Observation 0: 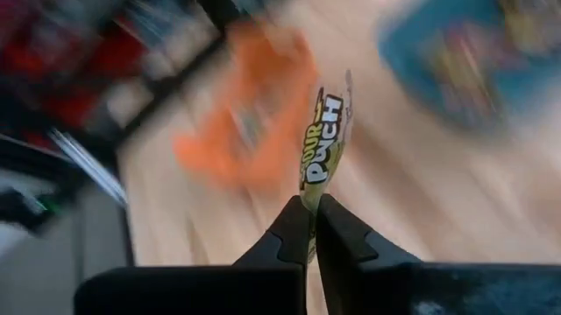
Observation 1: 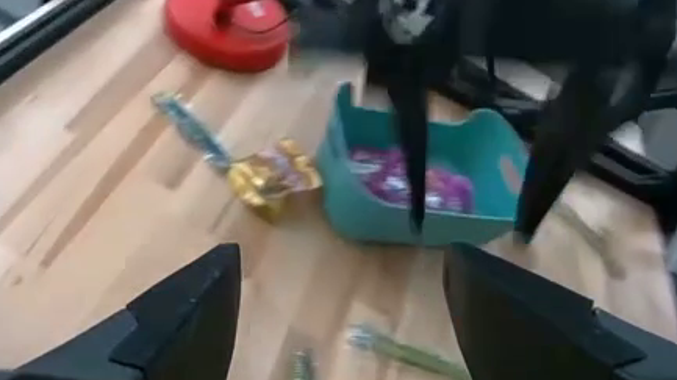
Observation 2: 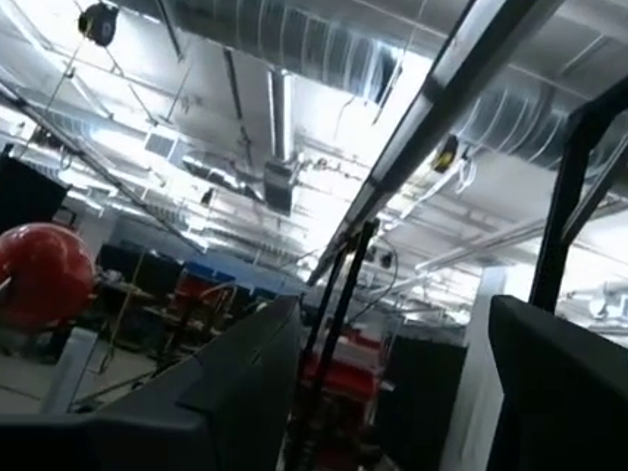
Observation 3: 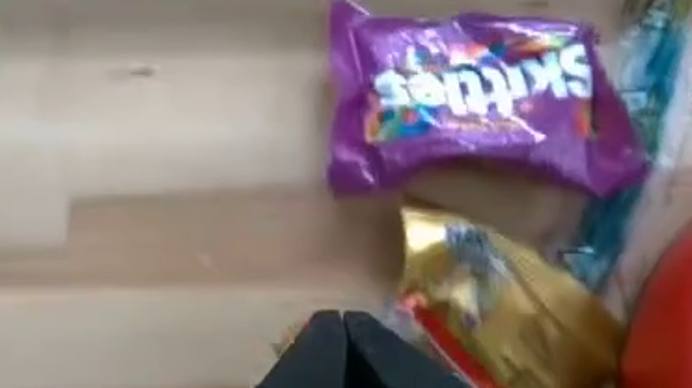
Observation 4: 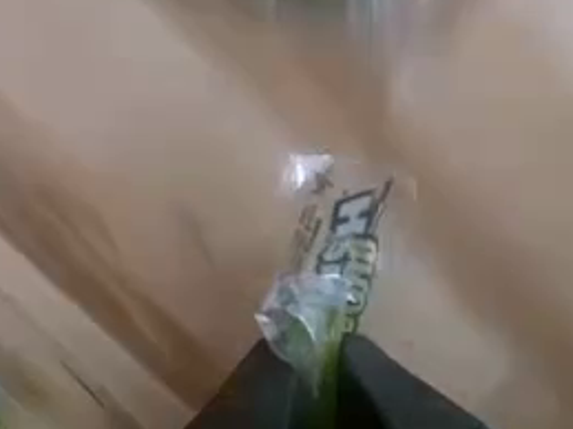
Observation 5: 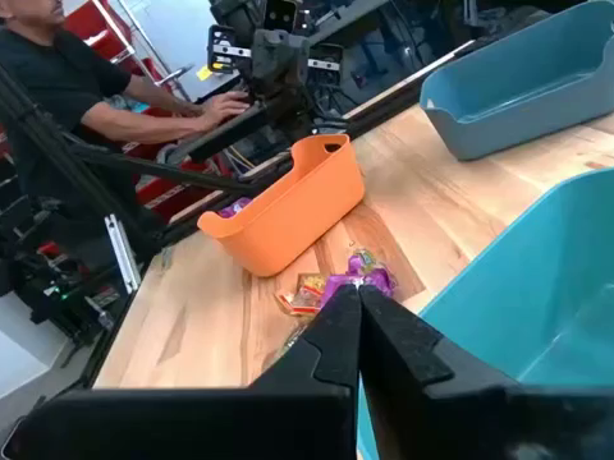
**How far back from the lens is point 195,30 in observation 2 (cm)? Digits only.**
279.8

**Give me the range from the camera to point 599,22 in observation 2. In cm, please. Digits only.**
196.9

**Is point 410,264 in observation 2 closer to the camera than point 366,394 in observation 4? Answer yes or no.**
no

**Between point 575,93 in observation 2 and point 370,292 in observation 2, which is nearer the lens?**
point 575,93 in observation 2

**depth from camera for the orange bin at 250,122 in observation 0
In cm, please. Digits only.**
41.9

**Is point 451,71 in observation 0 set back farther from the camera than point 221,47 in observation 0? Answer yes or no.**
no

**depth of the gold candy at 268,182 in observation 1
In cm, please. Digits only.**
47.6

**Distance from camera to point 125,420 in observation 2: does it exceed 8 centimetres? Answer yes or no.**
no

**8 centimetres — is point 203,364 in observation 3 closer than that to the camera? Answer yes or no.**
no

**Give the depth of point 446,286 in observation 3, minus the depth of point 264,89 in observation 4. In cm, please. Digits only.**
2.5

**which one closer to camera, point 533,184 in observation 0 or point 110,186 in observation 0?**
point 533,184 in observation 0

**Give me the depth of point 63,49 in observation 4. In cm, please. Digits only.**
11.8

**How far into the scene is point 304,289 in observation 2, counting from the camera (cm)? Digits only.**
586.2

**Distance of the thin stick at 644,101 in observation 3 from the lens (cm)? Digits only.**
18.5

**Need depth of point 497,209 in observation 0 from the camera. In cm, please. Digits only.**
24.3

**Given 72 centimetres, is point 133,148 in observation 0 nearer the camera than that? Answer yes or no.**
yes

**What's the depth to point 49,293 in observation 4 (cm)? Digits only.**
12.0

